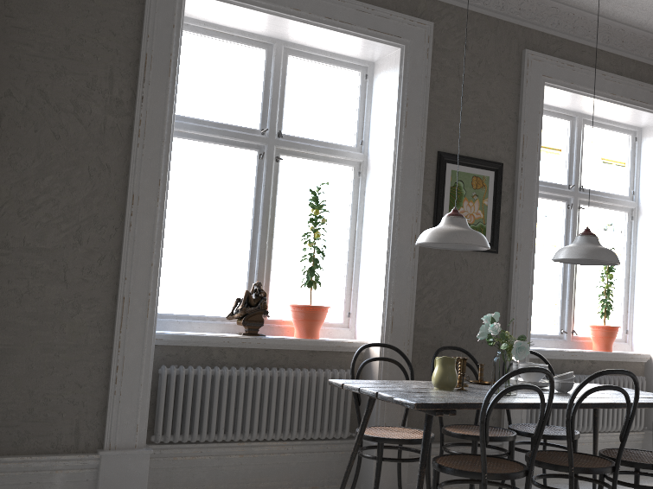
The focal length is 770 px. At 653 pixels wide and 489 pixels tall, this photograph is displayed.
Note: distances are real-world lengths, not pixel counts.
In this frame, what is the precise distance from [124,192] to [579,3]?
327 cm

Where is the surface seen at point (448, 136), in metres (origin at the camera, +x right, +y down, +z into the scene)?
(0.80, -0.71, 4.95)

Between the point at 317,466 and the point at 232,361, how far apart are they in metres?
0.85

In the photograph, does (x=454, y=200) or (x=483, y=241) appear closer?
(x=483, y=241)

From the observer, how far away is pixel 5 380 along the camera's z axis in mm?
3868

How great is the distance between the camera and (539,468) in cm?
538

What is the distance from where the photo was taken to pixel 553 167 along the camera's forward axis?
33.8 feet

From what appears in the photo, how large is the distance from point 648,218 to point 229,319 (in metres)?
3.52

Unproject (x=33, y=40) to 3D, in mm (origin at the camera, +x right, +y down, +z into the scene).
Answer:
(-1444, -1013, 3986)

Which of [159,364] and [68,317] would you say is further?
[159,364]

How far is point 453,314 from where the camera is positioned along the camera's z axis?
16.1ft

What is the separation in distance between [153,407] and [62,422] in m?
0.53

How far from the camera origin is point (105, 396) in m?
4.05

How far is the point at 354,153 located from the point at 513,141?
1.10m

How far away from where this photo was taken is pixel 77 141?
4.05 meters

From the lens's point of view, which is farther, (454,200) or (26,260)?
(454,200)

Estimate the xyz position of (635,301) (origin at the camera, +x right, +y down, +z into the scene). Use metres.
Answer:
(2.51, 0.47, 6.03)

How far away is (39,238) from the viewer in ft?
13.0

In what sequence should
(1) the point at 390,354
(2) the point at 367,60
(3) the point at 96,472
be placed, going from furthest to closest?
(2) the point at 367,60 → (1) the point at 390,354 → (3) the point at 96,472

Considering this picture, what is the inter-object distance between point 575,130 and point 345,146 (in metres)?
2.01

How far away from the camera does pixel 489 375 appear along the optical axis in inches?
197

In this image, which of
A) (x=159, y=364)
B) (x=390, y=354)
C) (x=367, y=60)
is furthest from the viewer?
(x=367, y=60)

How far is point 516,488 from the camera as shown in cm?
344
